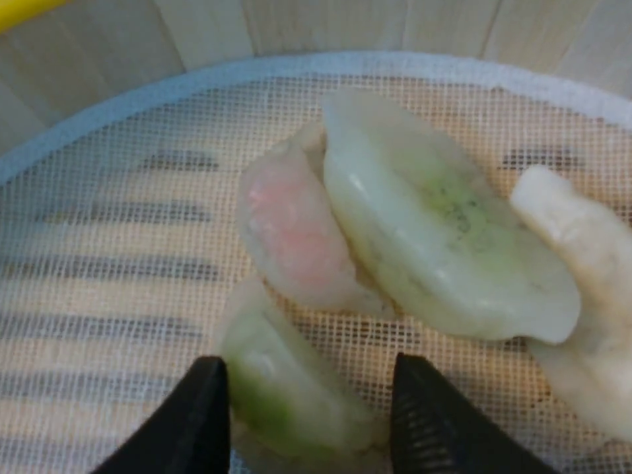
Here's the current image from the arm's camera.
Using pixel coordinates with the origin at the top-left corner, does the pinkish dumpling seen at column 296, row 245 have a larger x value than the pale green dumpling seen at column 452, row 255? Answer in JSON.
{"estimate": "no"}

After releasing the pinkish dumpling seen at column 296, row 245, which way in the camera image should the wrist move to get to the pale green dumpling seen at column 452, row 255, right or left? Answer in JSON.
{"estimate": "right"}

